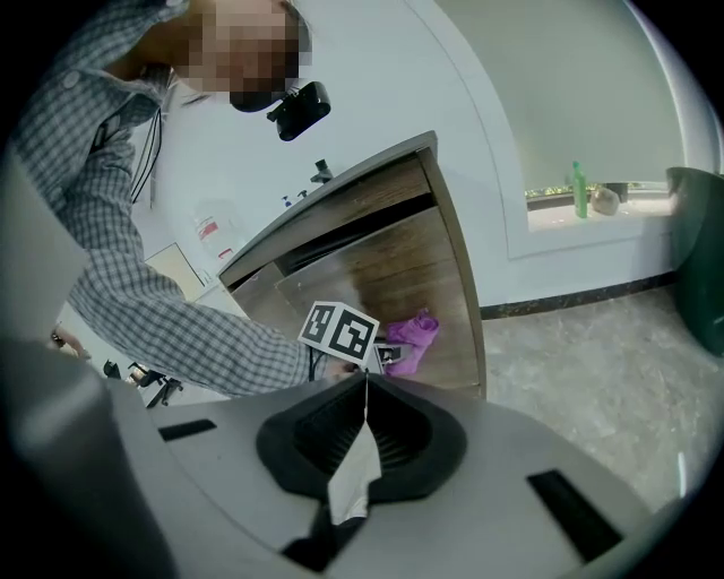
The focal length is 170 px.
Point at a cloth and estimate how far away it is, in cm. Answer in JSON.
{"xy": [411, 336], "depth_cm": 29.4}
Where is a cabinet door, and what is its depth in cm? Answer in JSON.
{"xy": [396, 266], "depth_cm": 27.5}
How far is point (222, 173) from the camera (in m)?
0.836
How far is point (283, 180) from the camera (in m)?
0.753
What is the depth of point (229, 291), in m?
0.599
